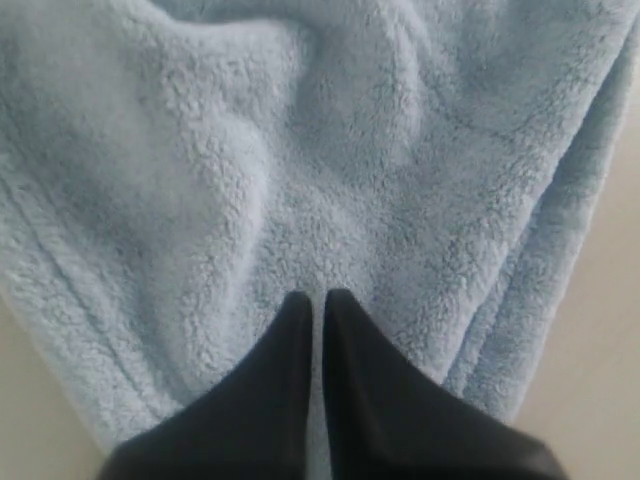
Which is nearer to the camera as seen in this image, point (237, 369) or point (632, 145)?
point (237, 369)

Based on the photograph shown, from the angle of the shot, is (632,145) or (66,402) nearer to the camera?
(66,402)

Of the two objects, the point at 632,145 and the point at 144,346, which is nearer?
the point at 144,346

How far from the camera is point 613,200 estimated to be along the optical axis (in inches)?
6.97

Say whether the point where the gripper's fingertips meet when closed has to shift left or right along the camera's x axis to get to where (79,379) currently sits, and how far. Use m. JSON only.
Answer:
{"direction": "left", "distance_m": 0.063}

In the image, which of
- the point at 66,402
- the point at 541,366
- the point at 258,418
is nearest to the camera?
the point at 258,418

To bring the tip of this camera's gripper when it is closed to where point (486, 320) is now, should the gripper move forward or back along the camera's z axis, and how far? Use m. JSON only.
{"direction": "forward", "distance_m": 0.035}

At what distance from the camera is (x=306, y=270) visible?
14.4 cm

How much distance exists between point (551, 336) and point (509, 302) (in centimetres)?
1.9

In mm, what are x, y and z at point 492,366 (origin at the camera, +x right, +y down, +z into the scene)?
(54, 46, 152)

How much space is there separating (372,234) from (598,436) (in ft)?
0.312

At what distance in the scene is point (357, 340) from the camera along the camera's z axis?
3.52 inches

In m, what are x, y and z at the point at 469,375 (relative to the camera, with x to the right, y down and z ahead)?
(0.046, 0.048, 0.151)

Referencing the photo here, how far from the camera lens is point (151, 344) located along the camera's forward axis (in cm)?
13.4

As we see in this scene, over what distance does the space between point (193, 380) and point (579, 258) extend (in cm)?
13.1

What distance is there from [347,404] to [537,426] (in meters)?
0.109

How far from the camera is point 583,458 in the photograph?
153 millimetres

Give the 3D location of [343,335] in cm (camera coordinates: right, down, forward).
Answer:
(0.5, 2.2, 9.2)

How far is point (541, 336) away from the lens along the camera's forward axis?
155 millimetres

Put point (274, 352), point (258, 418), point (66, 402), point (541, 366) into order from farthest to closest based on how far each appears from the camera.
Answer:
point (541, 366) > point (66, 402) > point (274, 352) > point (258, 418)

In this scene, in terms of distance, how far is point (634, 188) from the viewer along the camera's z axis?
180mm

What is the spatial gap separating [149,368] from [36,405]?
0.029 m

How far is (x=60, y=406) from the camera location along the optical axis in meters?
0.129

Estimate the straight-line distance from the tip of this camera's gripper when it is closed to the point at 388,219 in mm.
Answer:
49

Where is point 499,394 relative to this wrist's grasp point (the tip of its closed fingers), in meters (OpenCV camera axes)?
(0.053, 0.021, 0.029)

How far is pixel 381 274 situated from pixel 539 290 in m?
0.052

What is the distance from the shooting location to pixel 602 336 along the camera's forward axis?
0.164 metres
